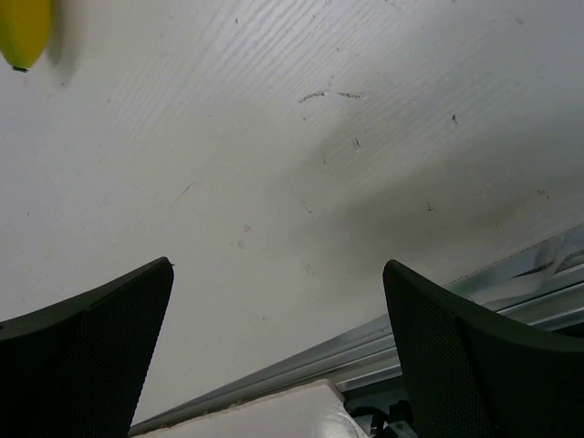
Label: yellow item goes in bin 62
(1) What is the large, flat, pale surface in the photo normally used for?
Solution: Putting things on
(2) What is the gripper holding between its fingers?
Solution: Nothing, it's empty
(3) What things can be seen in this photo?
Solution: There is a scuffed white surface, part of a yellow object with a dark tip, two black gripper fingers, metal rails and a white piece at the bottom.
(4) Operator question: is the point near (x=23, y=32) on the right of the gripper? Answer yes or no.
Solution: no
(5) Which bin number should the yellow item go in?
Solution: The yellow item should go in bin 62.
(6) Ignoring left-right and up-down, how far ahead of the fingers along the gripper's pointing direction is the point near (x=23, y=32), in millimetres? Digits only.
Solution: 146
